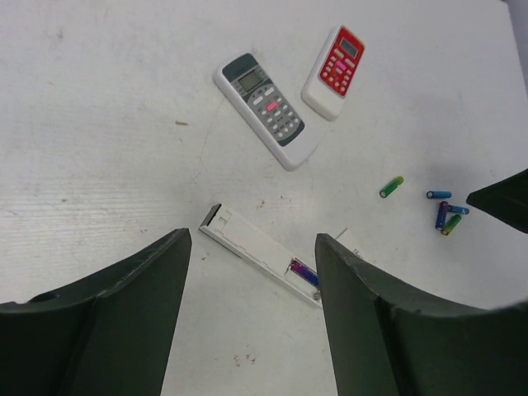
Give the coordinates of the white remote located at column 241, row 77 relative to where the fingertips meet when the gripper is closed, in millimetres, camera axes x right, y forward, z up.
(-17, 184, 144)
